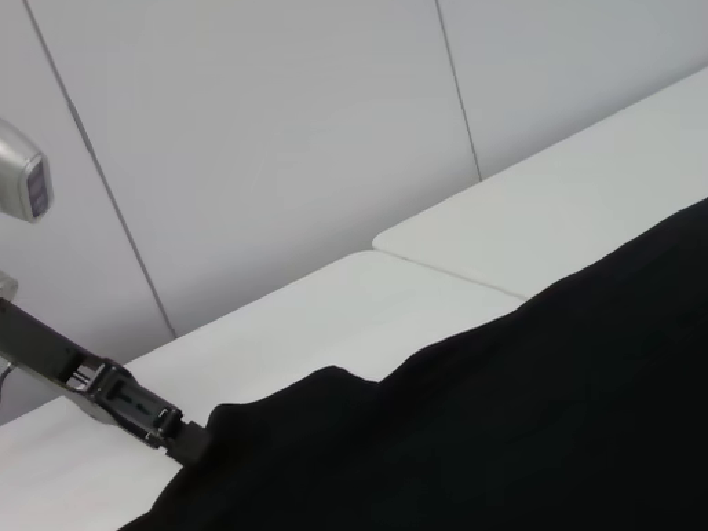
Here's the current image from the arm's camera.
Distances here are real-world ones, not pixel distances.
**I want to know how far the spot at pixel x=339, y=307 is from the spot at pixel x=349, y=520.**
roughly 29.5 centimetres

**Order the spot at pixel x=296, y=282 and the spot at pixel x=30, y=363 by distance to the camera: which is closest?**
the spot at pixel x=30, y=363

**Guess how far the spot at pixel x=193, y=295 is from the lens.**
roughly 84.8 centimetres

**what is distance of the spot at pixel x=339, y=307 to the camera**
roughly 72.7 centimetres

**How far is the spot at pixel x=243, y=238 from me, looking through this camera?**
roughly 85.6 centimetres

**The spot at pixel x=226, y=123 is how far from the camera?**
roughly 82.1 centimetres

**Tell me the distance from the viewpoint to the spot at pixel x=349, y=520.**
roughly 44.9 centimetres

**Find the real distance, not the image one, between the spot at pixel x=226, y=123 and the spot at pixel x=30, y=363.**
roughly 37.1 centimetres

